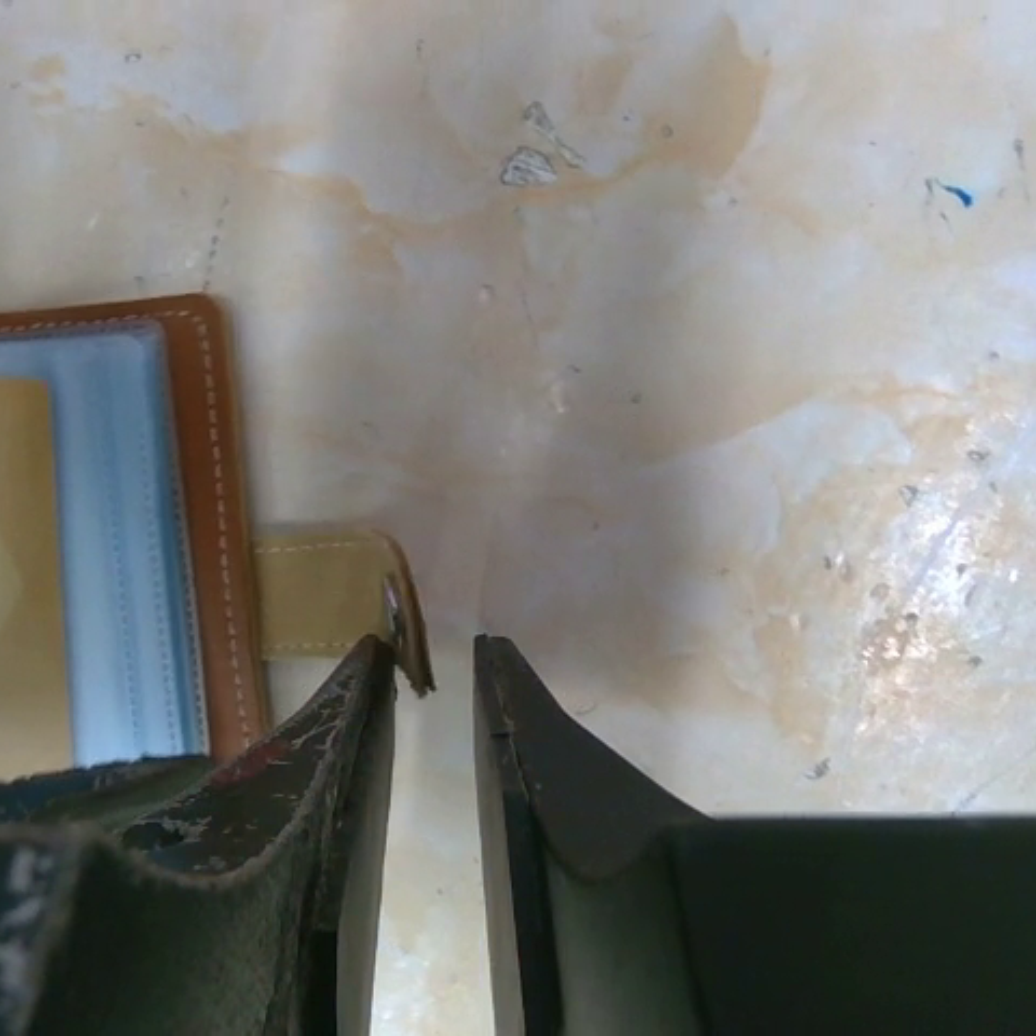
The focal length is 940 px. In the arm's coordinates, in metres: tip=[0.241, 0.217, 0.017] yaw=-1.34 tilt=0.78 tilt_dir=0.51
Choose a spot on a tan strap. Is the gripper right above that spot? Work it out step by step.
Tan strap: pixel (337, 594)
Going straight down, the gripper lands at: (445, 645)
Gap right in the image ≈ -0.019 m
Gap up in the image ≈ 0.007 m
Image right, in the arm's axes = (cos(yaw), sin(yaw)) = (cos(-1.34), sin(-1.34)) = (0.229, -0.973)
Image up, in the arm's axes = (-sin(yaw), cos(yaw)) = (0.973, 0.229)
Move = gap right × image right + gap up × image up = -0.019 × (0.229, -0.973) + 0.007 × (0.973, 0.229) = (0.002, 0.020) m
New position = tip + move = (0.241, 0.217) + (0.002, 0.020) = (0.243, 0.237) m
Length of the move = √(0.002² + 0.020²) = 0.02010 m
Lined up (within 0.02 m)? 0.02010 ≥ 0.02, so no
